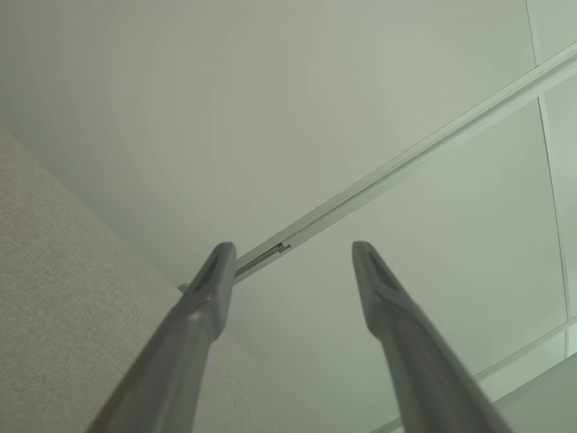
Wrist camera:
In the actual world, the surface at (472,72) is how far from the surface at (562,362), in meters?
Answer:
1.214 meters
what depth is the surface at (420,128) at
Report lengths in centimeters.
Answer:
71.4 centimeters
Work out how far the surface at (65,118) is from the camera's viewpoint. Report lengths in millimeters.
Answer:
566 millimeters
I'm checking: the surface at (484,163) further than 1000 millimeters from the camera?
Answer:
no
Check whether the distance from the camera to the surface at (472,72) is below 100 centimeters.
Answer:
yes
